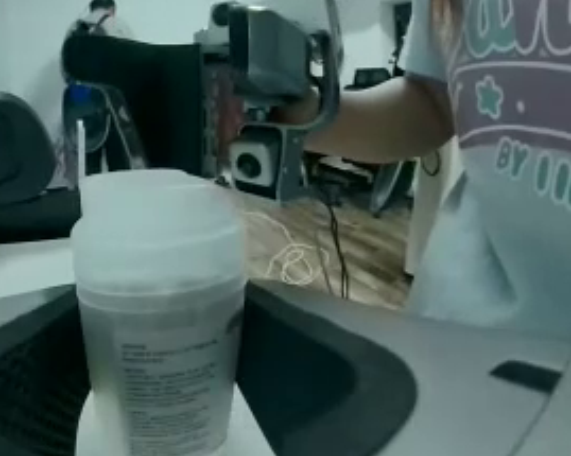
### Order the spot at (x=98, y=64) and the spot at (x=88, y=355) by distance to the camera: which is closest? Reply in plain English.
That would be the spot at (x=88, y=355).

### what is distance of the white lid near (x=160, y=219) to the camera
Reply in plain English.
0.09 m from the camera.

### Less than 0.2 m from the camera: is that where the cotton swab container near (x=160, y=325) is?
Yes

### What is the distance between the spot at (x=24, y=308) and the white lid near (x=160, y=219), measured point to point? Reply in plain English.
They're about 0.05 m apart.

